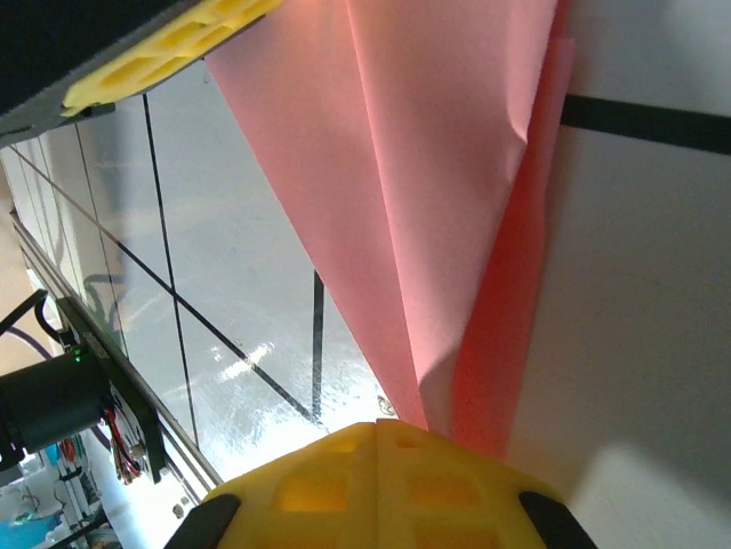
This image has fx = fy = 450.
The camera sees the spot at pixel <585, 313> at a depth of 6.9 centimeters.
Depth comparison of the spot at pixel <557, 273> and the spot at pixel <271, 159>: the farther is the spot at pixel <271, 159>.
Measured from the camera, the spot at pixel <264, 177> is 12.2 centimeters away.
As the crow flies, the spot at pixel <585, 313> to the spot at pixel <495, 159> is 2.7 centimeters.
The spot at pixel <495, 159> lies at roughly 6.7 centimeters from the camera.
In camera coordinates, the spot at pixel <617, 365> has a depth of 6.8 centimeters.
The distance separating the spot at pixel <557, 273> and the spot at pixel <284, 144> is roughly 7.0 centimeters.
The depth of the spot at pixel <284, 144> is 10.8 centimeters.
